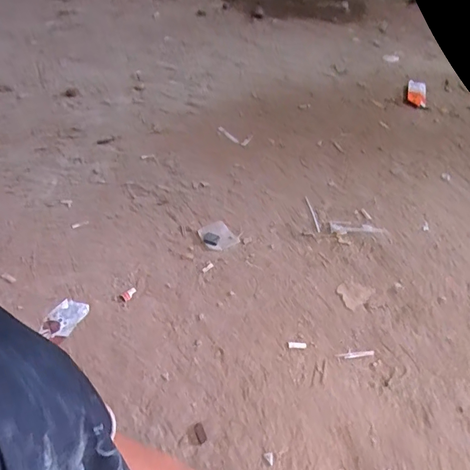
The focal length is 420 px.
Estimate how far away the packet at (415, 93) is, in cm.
118.4
